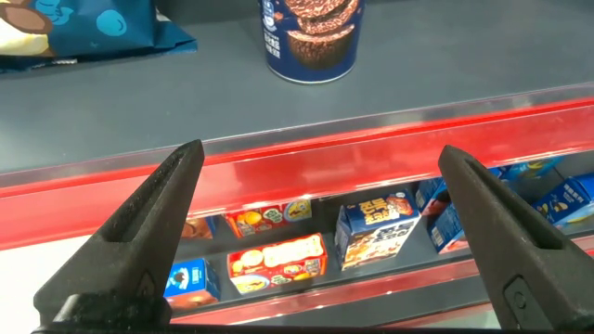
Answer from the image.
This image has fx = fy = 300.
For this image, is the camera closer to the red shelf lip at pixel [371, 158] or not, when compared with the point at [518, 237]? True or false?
false
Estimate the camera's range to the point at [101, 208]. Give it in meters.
Roughly 0.180 m from the viewpoint.
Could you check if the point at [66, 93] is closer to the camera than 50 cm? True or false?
true
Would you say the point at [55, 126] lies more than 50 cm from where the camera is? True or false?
false
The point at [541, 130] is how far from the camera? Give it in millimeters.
About 202 mm.
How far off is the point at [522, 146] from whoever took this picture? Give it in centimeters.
Maybe 20.7 cm.
